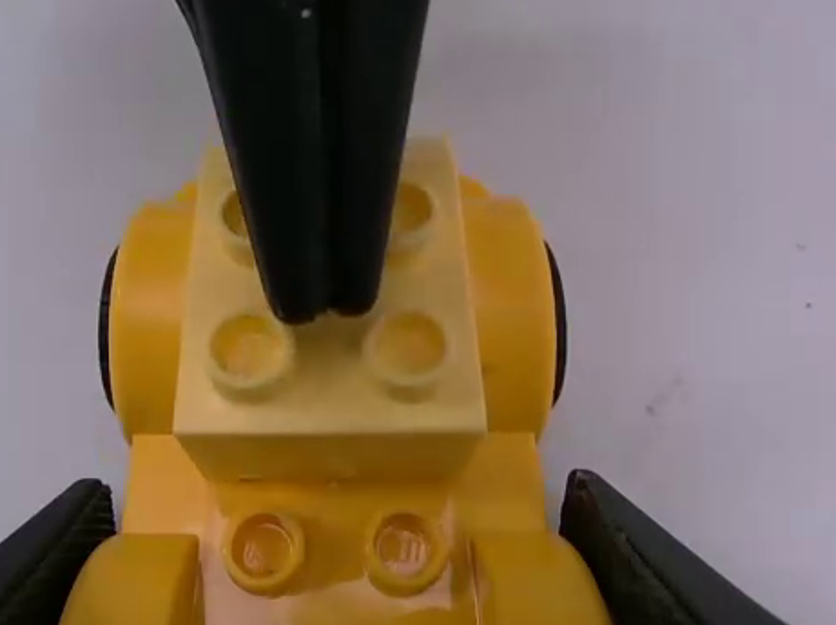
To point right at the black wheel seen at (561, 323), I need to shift 3 cm to the right and 2 cm up.
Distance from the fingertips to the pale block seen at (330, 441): 3 cm.
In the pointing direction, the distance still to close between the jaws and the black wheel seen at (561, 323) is 1 cm.
